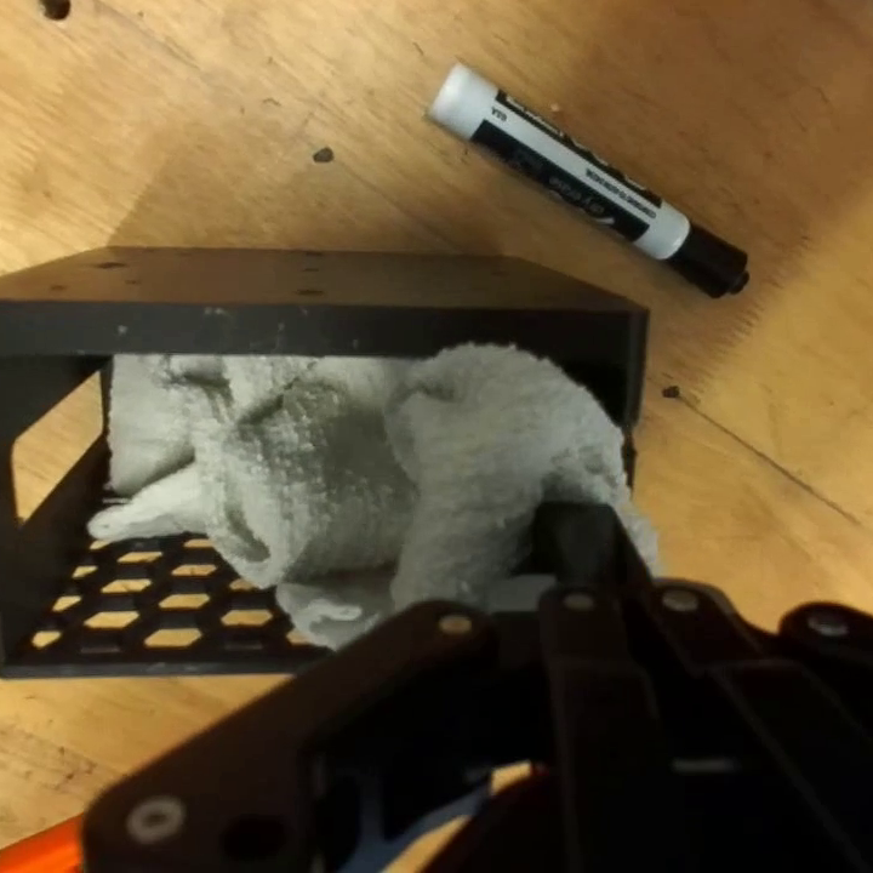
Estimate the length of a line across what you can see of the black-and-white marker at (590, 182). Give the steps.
Physical span: about 11.8 cm
Edge pixels: (440, 88), (747, 281)
Span in the image = sqrt((747 - 440)^2 + (281 - 88)^2) = 363 px
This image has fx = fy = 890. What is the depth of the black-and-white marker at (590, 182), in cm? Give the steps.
Depth = focal length * physical span / span in the image = 890 * 11.8 / 363 = 28.9 cm
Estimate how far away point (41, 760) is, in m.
0.34
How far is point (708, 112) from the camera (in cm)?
29.5
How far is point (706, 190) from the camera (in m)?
0.30
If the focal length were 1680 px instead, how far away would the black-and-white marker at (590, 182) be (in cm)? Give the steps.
Depth = focal length * physical span / span in the image = 1680 * 11.8 / 363 = 54.6 cm
